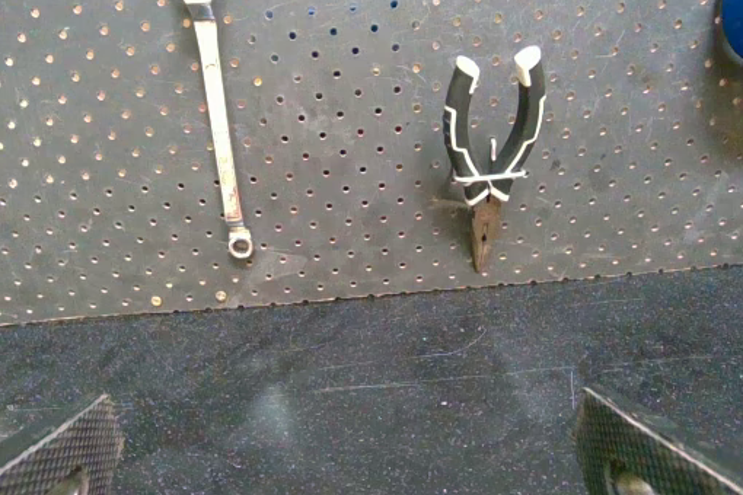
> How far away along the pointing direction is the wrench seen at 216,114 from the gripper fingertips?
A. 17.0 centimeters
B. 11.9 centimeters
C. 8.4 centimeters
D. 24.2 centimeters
D. 24.2 centimeters
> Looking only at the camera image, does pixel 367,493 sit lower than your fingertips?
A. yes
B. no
A. yes
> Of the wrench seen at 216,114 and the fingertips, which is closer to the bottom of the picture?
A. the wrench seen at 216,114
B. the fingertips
B. the fingertips
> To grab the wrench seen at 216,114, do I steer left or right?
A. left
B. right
A. left
